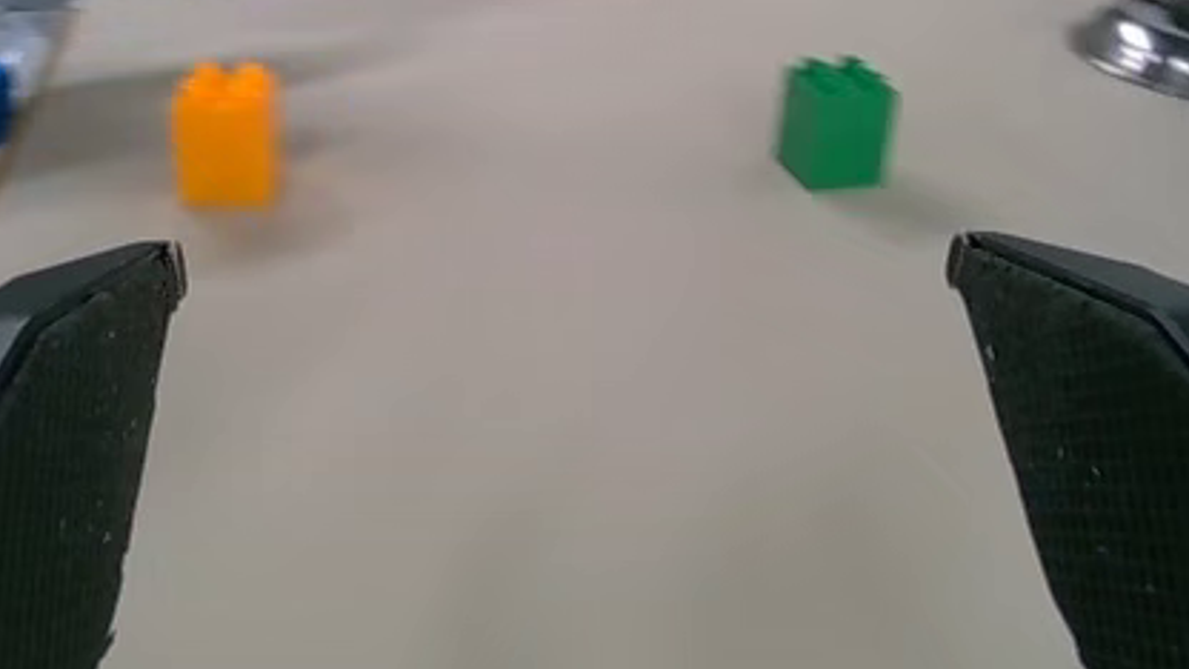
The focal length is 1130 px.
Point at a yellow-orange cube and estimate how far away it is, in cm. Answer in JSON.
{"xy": [230, 132], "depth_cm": 36.8}
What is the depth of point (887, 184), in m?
0.43
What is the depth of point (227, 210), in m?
0.39
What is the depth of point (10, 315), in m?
0.08
